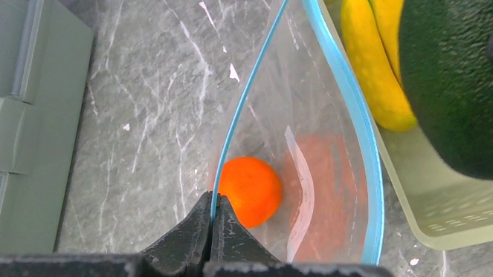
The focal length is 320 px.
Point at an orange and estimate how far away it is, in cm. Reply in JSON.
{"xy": [250, 186], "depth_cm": 32.4}
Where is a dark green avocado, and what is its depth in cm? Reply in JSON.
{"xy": [477, 96], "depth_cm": 8.3}
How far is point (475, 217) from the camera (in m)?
0.273
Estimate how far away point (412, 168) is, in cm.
32.3
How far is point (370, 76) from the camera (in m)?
0.318
